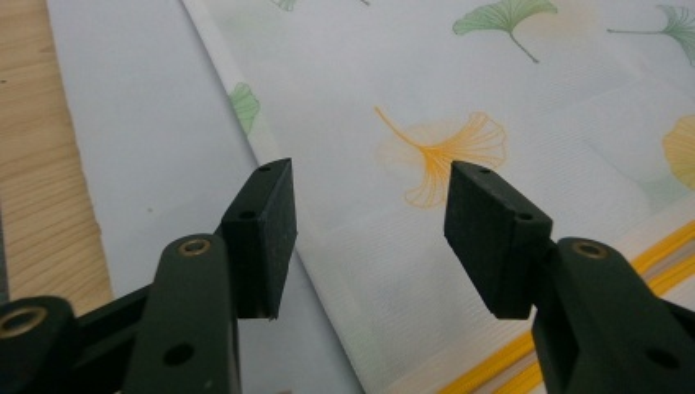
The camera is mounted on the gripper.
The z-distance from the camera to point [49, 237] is 0.14 m.
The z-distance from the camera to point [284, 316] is 0.12 m.
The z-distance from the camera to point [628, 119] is 0.18 m.
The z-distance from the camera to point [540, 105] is 0.18 m.
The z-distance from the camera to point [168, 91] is 0.17 m.
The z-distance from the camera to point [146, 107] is 0.16 m.
